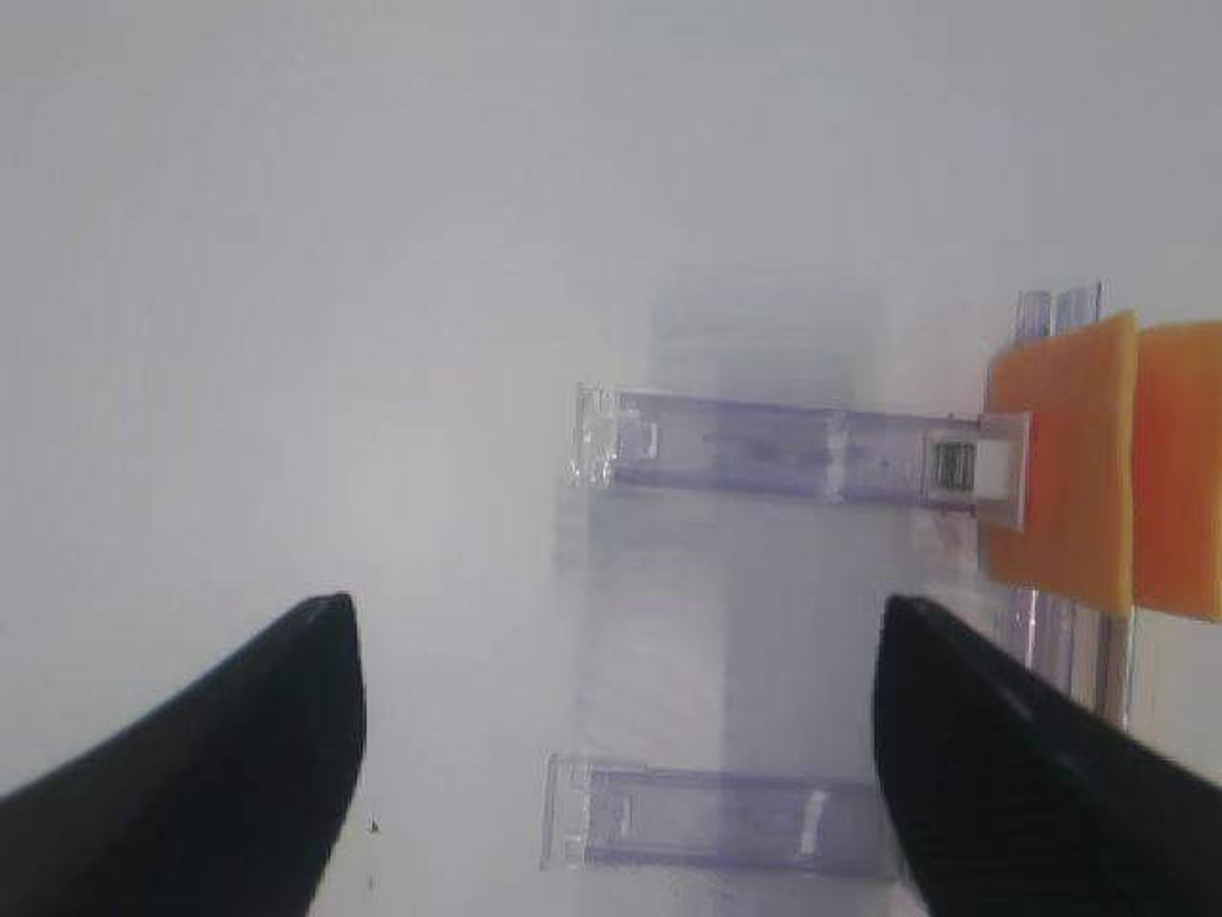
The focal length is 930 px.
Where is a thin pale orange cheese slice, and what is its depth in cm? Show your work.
Location: (1075, 381)
Opposite edges: (1057, 592), (1061, 336)
Apparent size = sqrt((1061 - 1057)^2 + (592 - 336)^2) = 256 px
True size ≈ 8.0 cm
Distance = focal length * true size / apparent size = 930 * 8.0 / 256 = 29.1 cm
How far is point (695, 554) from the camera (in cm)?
35.1
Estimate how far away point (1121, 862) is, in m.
0.066
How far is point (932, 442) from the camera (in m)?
0.347
